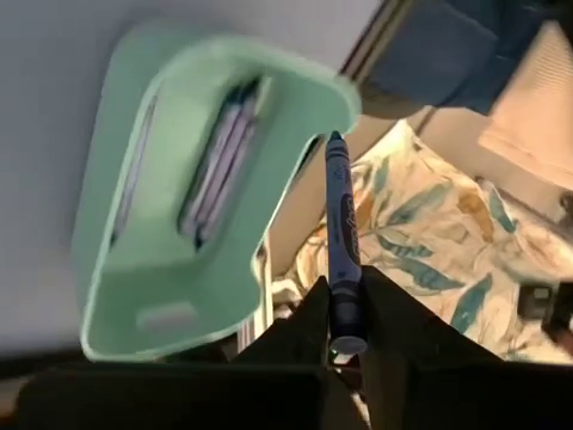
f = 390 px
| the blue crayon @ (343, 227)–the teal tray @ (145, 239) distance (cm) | 15.3 |
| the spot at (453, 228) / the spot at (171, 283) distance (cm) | 177.2 |
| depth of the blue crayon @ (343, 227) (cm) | 10.4 |
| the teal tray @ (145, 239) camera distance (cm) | 22.3 |
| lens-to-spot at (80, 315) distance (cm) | 16.2 |
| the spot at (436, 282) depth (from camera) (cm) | 172.0 |
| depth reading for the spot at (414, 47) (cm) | 47.5 |
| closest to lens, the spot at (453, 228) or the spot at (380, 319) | spot at (380, 319) |
